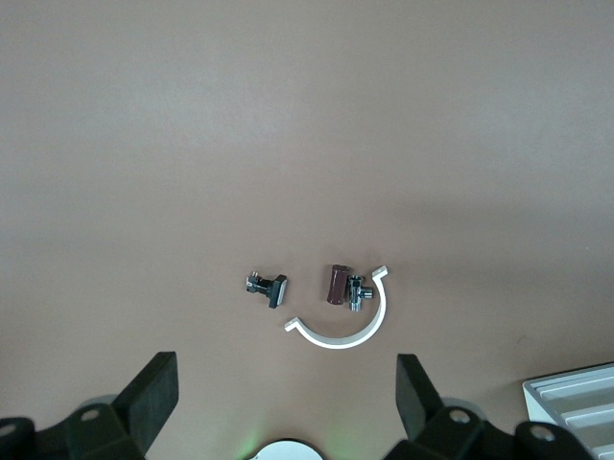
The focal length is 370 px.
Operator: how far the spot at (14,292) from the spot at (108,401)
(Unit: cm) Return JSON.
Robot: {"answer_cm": 26.4}
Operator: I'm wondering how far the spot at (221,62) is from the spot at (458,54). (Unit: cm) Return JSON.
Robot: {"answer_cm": 35.4}
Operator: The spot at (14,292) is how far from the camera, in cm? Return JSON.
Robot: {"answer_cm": 66.7}
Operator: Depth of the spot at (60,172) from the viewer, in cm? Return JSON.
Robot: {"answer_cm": 61.4}
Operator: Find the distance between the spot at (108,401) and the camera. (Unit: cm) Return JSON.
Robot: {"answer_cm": 70.7}
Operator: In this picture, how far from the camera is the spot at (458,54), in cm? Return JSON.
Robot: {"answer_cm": 54.3}
